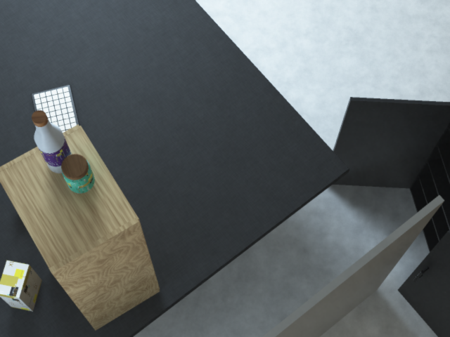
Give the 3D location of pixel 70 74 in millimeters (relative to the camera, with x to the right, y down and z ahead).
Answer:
(-509, -310, 2658)

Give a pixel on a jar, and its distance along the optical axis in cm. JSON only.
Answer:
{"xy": [77, 173], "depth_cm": 172.0}

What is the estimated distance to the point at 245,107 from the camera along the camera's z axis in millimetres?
2615

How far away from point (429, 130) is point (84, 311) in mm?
1318

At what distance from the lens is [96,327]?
2.320m

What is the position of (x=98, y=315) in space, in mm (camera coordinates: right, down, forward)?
(-350, 407, 2224)

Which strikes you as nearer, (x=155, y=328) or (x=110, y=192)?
(x=110, y=192)

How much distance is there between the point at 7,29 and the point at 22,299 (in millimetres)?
983

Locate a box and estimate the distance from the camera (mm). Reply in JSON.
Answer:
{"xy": [20, 286], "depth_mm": 2212}

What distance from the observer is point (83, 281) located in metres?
1.904

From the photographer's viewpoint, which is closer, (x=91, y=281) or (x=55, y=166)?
(x=55, y=166)

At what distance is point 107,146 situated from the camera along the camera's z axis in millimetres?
2562

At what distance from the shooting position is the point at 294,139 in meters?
2.574

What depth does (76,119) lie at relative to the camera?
8.469 feet

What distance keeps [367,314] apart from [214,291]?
585 millimetres

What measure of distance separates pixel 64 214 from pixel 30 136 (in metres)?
0.857

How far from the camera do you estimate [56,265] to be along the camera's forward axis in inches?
68.52

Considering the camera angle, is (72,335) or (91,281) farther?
(72,335)

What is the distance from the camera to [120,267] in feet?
6.499
